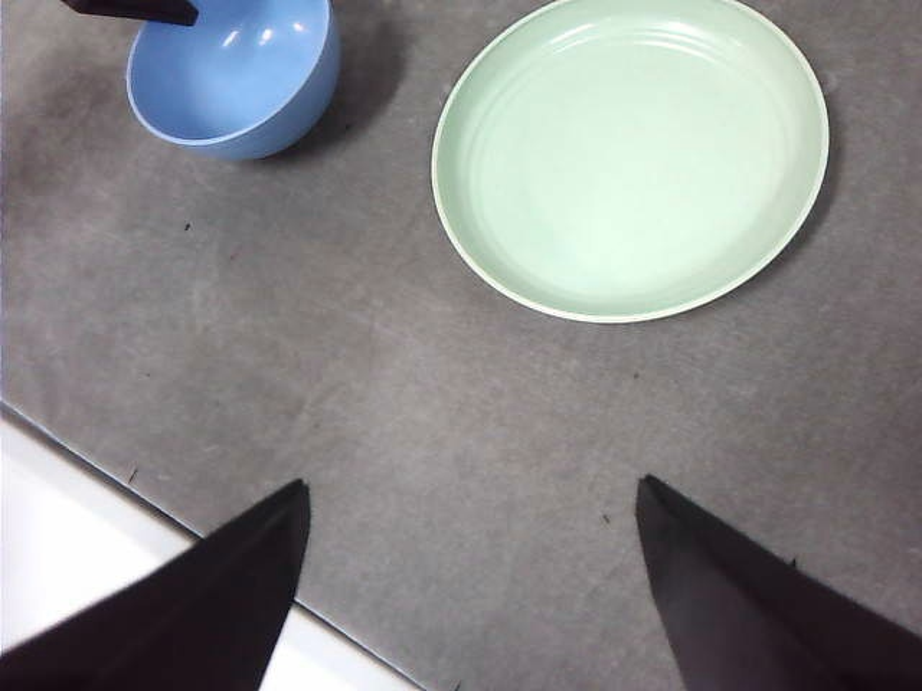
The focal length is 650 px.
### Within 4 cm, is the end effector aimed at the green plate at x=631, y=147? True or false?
false

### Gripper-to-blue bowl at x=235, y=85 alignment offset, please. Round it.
16 cm to the left and 8 cm up, then it's aligned.

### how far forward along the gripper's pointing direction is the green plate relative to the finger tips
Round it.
Around 27 cm to go.

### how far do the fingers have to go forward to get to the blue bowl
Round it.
Roughly 37 cm ahead of the tips.

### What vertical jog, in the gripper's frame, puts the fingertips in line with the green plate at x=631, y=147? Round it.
The gripper's vertical error to the green plate at x=631, y=147, expressed in its own frame, is 4 cm up.

